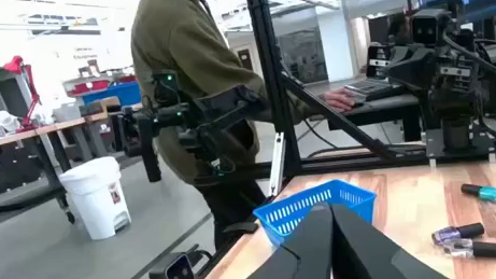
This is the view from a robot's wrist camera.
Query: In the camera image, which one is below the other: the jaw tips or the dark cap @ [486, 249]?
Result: The dark cap @ [486, 249] appears below the jaw tips in the camera image.
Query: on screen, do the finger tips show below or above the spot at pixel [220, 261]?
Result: In the photo, the finger tips are above the spot at pixel [220, 261].
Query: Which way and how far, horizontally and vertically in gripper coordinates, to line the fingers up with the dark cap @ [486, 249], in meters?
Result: Shift 0.206m right and 0.181m down.
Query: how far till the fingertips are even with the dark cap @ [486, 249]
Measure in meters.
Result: 0.239m along the approach axis.
